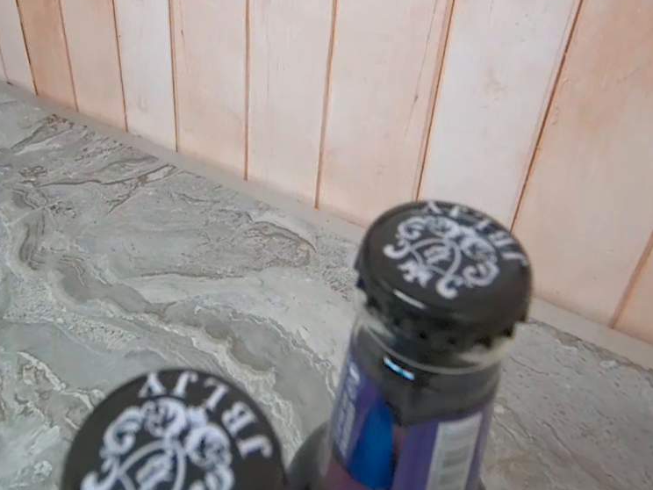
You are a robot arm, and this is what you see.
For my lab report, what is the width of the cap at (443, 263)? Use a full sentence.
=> Measured across, the cap at (443, 263) comes to 27mm.
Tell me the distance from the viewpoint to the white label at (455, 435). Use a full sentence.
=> The camera depth at the white label at (455, 435) is 103mm.
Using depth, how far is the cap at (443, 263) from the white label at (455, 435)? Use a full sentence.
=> The distance separating the cap at (443, 263) and the white label at (455, 435) is roughly 30mm.
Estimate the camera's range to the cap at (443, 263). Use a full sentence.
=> The range from the camera to the cap at (443, 263) is 96mm.
